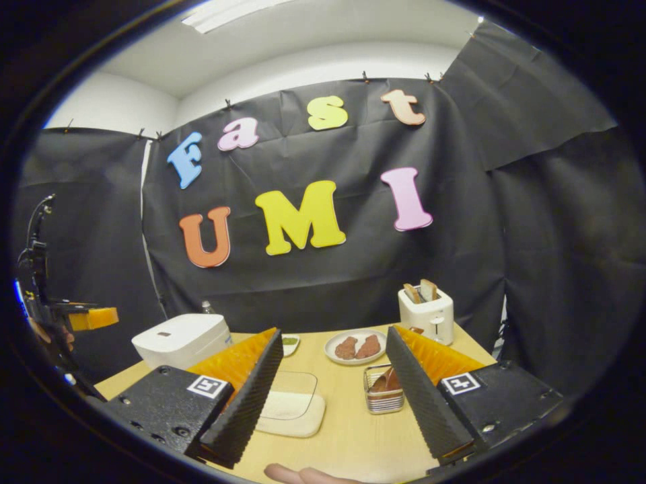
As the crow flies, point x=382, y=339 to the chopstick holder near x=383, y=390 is 32.5cm.
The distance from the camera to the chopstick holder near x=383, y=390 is 28.8cm.
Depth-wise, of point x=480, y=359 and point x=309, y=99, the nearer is point x=480, y=359.
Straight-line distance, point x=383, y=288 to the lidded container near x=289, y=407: 64.9cm.
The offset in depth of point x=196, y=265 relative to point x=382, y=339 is 34.2cm.
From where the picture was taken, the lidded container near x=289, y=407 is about 32.9cm away.
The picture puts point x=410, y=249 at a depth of 84.2cm.
